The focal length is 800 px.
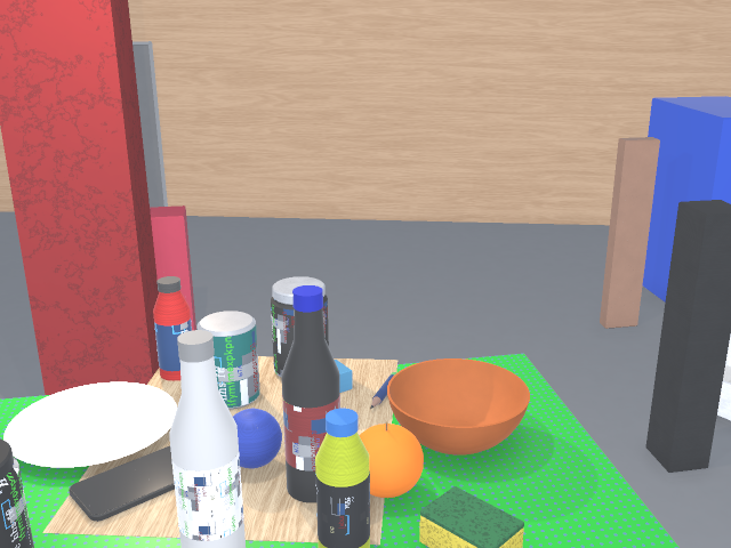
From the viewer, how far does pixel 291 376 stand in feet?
2.65

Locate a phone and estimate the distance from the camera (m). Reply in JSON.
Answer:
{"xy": [125, 485], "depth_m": 0.872}

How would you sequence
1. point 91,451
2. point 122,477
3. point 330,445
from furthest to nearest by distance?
point 91,451, point 122,477, point 330,445

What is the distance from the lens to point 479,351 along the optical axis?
2.93 m

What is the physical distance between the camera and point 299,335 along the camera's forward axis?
802 mm

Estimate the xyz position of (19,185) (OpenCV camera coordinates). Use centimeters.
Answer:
(-88.4, -22.6, 208.3)

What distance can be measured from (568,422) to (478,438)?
0.18m

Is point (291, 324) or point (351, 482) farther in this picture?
point (291, 324)

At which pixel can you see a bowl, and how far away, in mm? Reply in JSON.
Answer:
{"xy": [458, 403], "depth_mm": 1015}

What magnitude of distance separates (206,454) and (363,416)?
1.121ft

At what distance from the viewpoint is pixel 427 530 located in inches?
30.49

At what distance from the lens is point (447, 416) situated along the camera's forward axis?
3.296 ft

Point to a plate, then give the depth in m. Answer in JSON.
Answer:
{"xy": [90, 425], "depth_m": 0.998}

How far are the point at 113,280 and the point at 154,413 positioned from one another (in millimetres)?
1280

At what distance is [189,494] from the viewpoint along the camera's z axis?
2.367ft

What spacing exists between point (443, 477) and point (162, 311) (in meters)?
0.44

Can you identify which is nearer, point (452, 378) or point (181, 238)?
point (452, 378)

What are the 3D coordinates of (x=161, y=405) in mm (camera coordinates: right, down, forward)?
(-258, 168, 1025)

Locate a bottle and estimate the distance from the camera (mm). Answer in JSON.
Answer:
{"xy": [343, 484], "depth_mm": 731}

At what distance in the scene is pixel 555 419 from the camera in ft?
3.29

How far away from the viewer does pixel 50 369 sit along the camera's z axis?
226.7 centimetres
